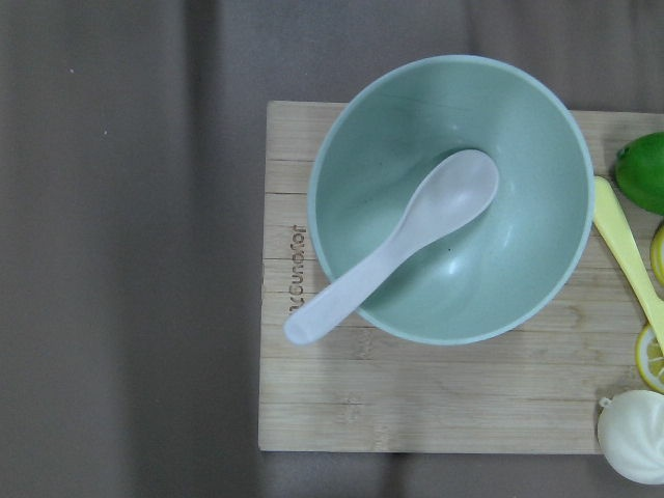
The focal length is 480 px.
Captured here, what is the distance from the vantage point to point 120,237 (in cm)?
33.6

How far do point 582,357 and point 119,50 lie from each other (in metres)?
0.39

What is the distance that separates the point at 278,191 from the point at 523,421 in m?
0.23

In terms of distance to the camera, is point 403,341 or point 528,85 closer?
point 528,85

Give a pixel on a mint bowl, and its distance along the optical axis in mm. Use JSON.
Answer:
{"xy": [529, 239], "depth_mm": 256}

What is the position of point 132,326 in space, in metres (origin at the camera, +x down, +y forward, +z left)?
(0.055, 0.335, 0.140)

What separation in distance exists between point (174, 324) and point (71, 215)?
10.5cm

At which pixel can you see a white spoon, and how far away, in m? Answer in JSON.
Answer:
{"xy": [398, 243], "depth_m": 0.238}

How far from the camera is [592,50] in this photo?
13.57 inches

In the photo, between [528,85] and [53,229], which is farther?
[53,229]

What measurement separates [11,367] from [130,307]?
3.62 inches

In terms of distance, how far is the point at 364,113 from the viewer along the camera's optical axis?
0.22 metres

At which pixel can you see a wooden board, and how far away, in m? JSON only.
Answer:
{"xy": [311, 394], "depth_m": 0.325}

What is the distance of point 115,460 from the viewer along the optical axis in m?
0.33

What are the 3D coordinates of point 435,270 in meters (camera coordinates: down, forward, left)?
(0.013, 0.274, -0.058)

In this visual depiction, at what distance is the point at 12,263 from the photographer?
0.33 meters

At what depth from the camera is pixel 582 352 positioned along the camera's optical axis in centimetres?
33.1

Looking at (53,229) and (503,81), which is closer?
(503,81)

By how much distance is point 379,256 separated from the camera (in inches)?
9.00

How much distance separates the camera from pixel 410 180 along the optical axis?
10.71 inches
